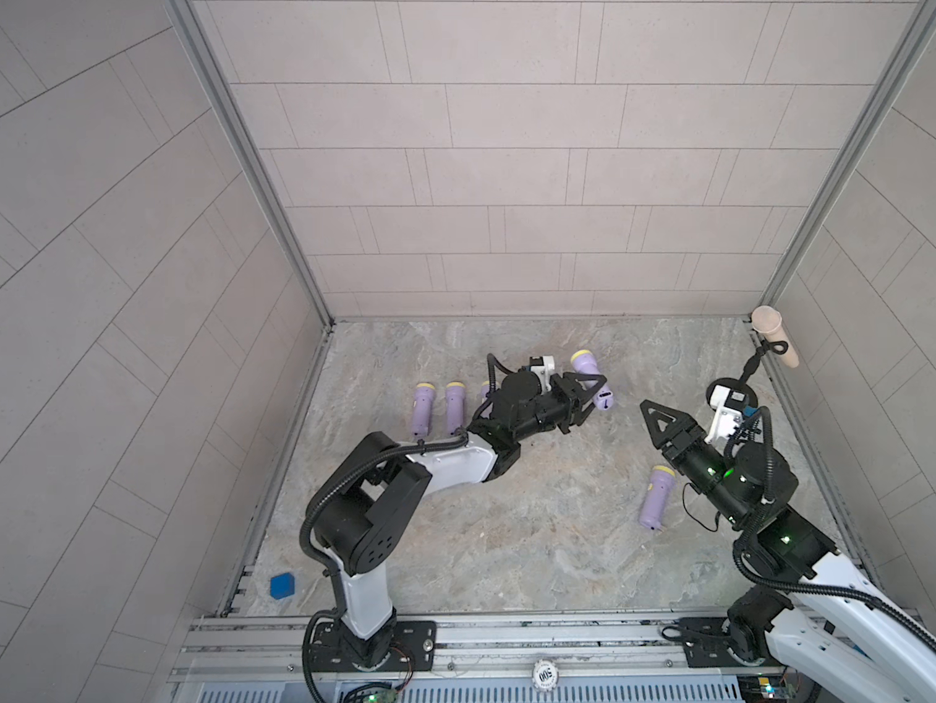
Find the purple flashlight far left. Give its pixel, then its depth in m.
(425, 391), 1.004 m
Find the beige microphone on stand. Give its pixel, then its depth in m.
(766, 319), 0.823 m
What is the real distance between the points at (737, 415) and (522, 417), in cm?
30.8
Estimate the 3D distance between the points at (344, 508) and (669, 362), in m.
0.854
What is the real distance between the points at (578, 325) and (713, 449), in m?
0.614
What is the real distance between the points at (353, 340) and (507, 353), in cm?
39.6
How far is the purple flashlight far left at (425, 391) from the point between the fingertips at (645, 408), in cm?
50.2
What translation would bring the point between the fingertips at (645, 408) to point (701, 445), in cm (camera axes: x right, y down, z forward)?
5.7, 4.2, -7.7
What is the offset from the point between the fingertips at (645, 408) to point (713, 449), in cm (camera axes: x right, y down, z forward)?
7.4, 4.8, -7.5
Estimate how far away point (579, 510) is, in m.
0.884
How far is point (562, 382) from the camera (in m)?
0.763
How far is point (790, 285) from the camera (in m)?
1.127
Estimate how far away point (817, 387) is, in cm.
101.9
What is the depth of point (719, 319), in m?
1.213
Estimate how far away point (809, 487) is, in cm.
90.5
